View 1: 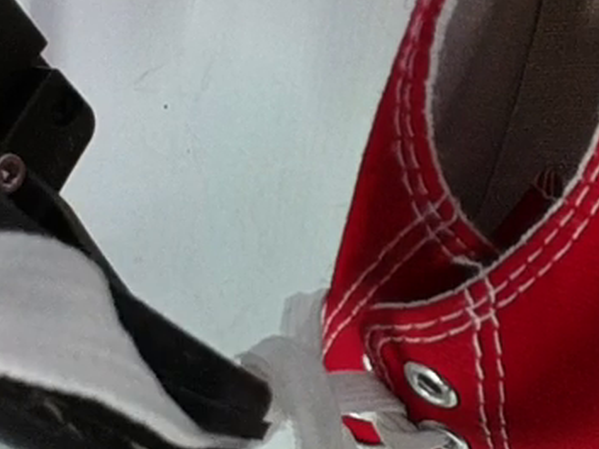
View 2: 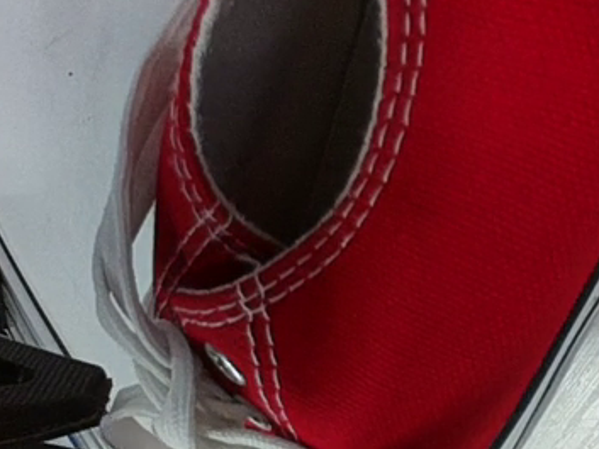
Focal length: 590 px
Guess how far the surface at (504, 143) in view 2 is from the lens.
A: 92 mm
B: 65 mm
B: 65 mm
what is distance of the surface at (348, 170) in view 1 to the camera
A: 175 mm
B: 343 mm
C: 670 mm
A: 175 mm
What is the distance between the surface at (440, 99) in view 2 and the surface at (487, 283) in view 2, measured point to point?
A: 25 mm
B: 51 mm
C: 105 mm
A: 25 mm
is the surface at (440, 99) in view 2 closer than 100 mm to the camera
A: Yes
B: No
A: Yes
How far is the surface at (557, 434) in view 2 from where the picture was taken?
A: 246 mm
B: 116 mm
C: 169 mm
B: 116 mm
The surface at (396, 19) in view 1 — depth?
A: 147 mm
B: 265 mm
A: 147 mm
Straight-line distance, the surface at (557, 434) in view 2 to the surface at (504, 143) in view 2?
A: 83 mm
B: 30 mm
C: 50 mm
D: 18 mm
A: 83 mm
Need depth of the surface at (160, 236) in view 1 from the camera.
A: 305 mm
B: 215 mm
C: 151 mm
A: 305 mm
